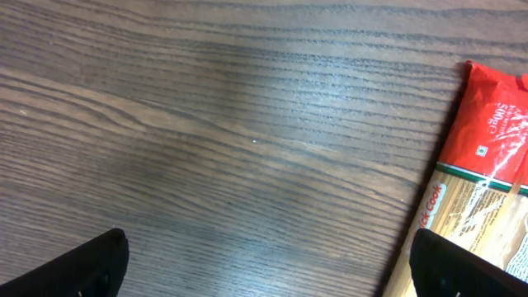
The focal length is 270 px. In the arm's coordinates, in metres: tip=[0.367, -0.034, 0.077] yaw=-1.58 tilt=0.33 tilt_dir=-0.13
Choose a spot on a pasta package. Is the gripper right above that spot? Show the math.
Pasta package: pixel (473, 205)
Spot straight below the gripper: (258, 183)
Gap right in the picture ≈ 0.134 m
Gap up in the picture ≈ -0.010 m
Picture right, in the arm's axes = (cos(yaw), sin(yaw)) = (cos(-1.58), sin(-1.58)) = (-0.009, -1.000)
Picture up, in the arm's axes = (-sin(yaw), cos(yaw)) = (1.000, -0.009)
Move = gap right × picture right + gap up × picture up = 0.134 × (-0.009, -1.000) + (-0.010) × (1.000, -0.009) = (-0.011, -0.134) m
Goal = tip + move = (0.367, -0.034) + (-0.011, -0.134) = (0.356, -0.168) m
Distance to move = √((-0.011)² + (-0.134)²) = 0.134 m
Lined up (within 0.02 m)? 0.134 ≥ 0.02, so no
